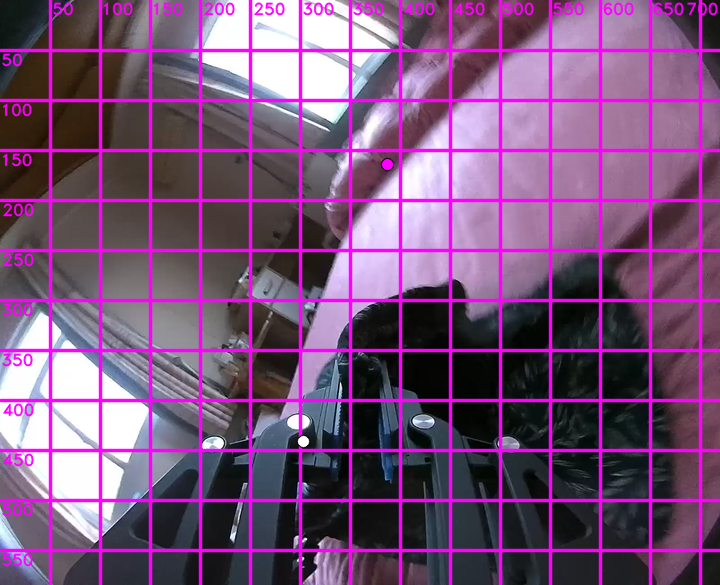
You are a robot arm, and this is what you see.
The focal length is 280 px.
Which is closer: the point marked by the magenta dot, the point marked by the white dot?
The point marked by the white dot.
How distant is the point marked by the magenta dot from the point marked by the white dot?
Approx. 1.11 m.
